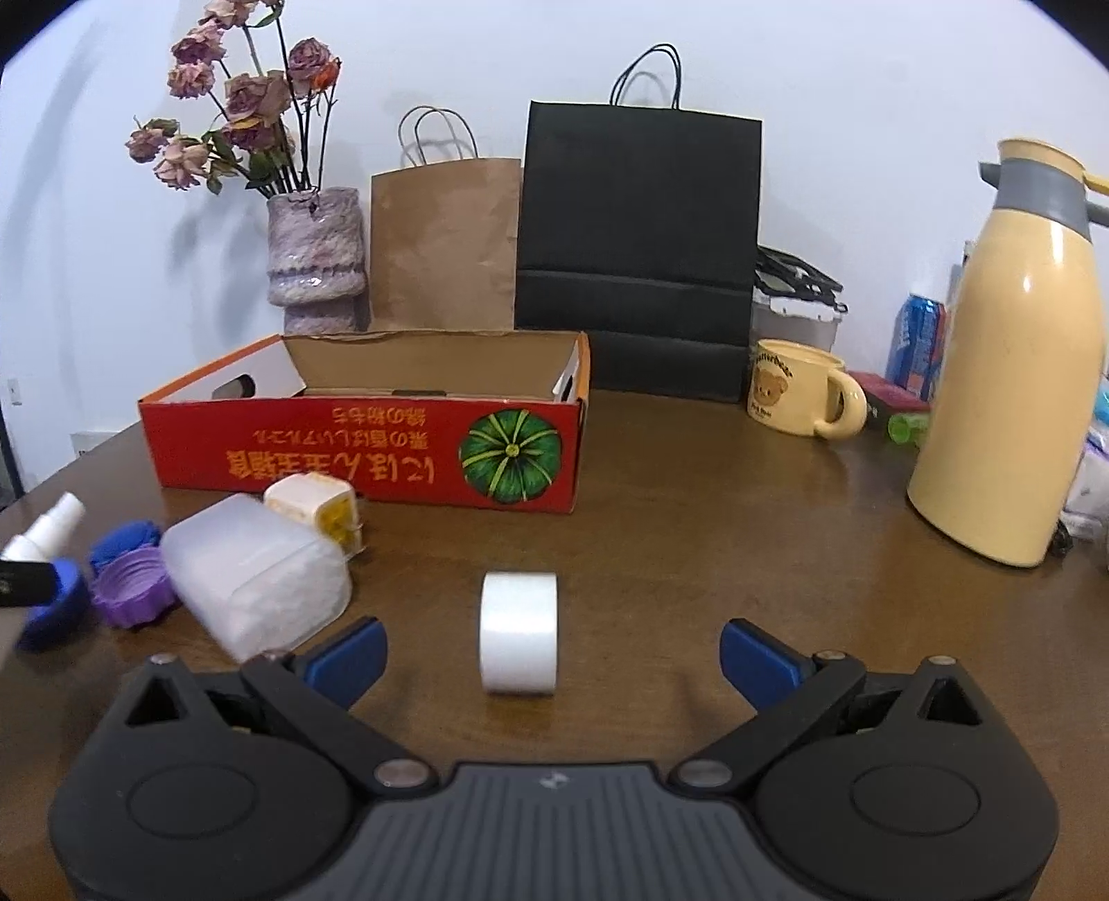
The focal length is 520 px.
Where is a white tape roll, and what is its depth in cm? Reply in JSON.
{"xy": [518, 631], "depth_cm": 16.5}
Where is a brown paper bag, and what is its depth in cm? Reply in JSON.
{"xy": [444, 250], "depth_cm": 55.0}
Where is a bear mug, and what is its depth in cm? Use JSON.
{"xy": [798, 399], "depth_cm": 44.8}
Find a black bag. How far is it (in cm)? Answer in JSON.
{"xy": [635, 243], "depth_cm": 48.4}
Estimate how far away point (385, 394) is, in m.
0.51
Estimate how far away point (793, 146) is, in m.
0.48
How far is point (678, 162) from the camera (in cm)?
43.7
